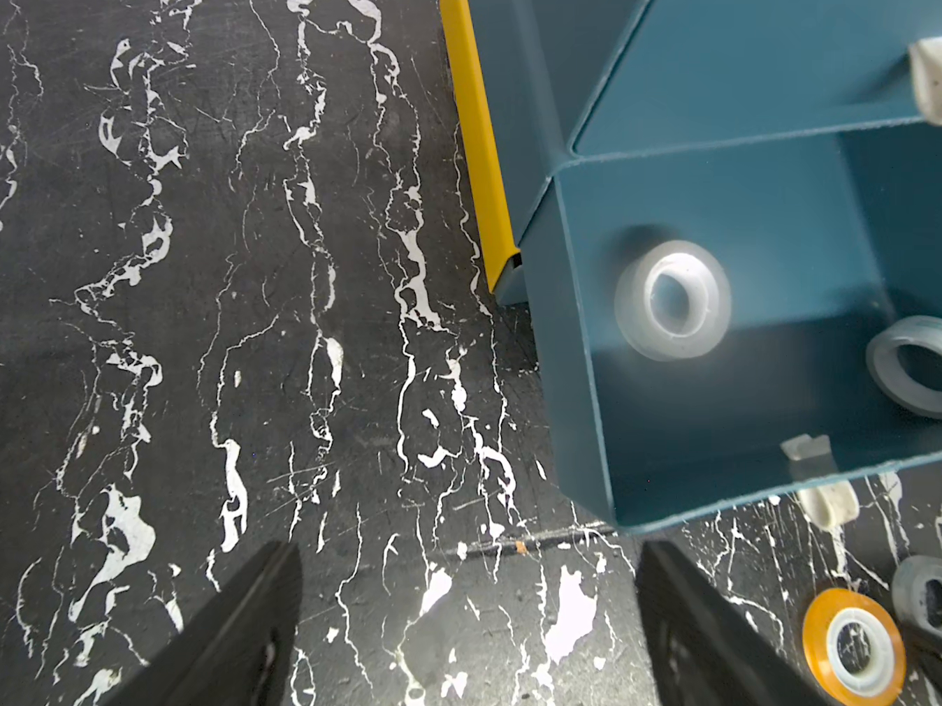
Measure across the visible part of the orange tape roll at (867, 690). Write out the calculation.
Actual span ≈ 5.5 cm
Opposite edges: (809, 667), (899, 633)
Span in pixels = √((899 − 809)² + (667 − 633)²) = 96 px
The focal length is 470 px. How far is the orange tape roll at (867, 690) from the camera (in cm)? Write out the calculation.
Depth = focal length × actual span ÷ span in pixels = 470 × 5.5 ÷ 96 = 26.9 cm
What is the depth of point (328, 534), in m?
0.248
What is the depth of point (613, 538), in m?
0.264
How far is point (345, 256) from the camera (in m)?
0.286
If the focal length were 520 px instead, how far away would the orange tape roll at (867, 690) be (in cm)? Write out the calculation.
Depth = focal length × actual span ÷ span in pixels = 520 × 5.5 ÷ 96 = 29.8 cm
